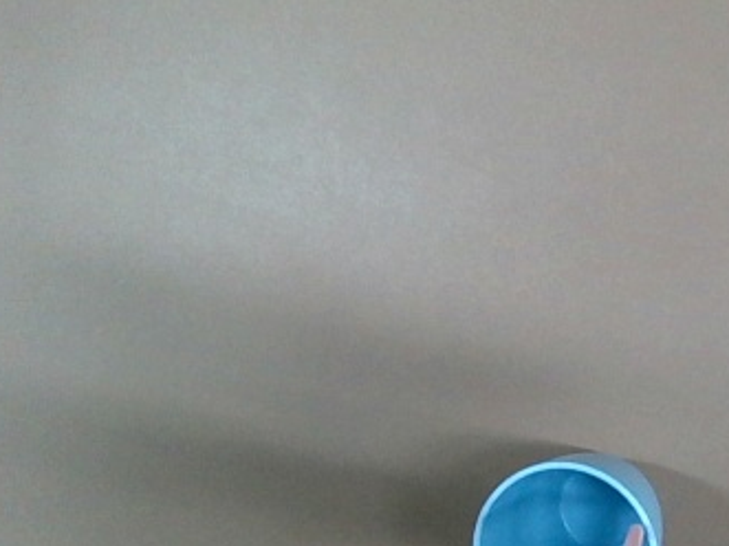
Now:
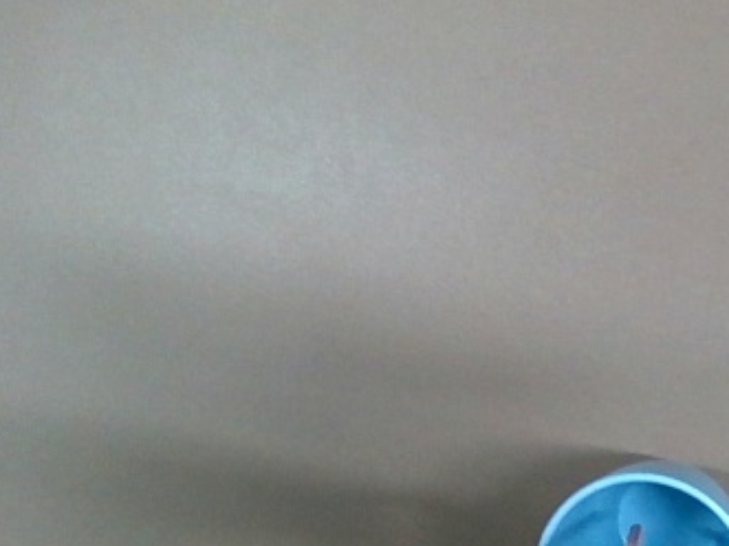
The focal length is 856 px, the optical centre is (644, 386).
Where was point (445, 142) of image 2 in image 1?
[416, 167]
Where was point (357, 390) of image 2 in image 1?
[334, 385]
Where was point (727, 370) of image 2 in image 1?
[658, 376]
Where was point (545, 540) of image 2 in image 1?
[482, 520]
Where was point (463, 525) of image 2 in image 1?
[424, 506]
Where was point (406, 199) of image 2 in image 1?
[380, 217]
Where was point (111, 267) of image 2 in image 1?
[118, 270]
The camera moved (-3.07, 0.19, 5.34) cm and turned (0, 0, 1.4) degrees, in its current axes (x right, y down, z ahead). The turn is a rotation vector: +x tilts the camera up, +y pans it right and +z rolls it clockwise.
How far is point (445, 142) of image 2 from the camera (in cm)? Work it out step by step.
Same point in image 1: (416, 167)
Lens distortion: small
Without the rotation = (416, 167) rotated by (0, 0, -1.4) degrees = (411, 173)
Shift in x = 411 - 445 = -34 px
Pixels from centre = 411 - 644 = -233 px
Depth = (focal length · move right - pixels from centre · move ahead) / shift = (856 · (-3.07) - (-233) · 5.34) / (-34) = (-2627.92 - (-1244.22)) / (-34) = -1383.7 / (-34) = 40.7 cm
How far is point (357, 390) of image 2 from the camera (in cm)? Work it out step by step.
Same point in image 1: (334, 385)
Lens distortion: small
Without the rotation = (334, 385) rotated by (0, 0, -1.4) degrees = (334, 393)
Shift in x = 334 - 357 = -23 px
Pixels from centre = 334 - 644 = -310 px
Depth = (focal length · move right - pixels from centre · move ahead) / shift = (856 · (-3.07) - (-310) · 5.34) / (-23) = (-2627.92 - (-1655.4)) / (-23) = -972.52 / (-23) = 42.3 cm
